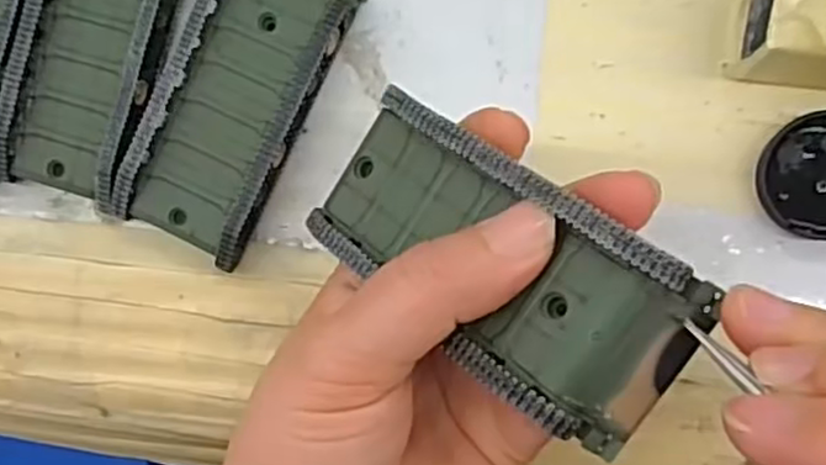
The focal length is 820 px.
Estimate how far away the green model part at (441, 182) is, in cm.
18.9
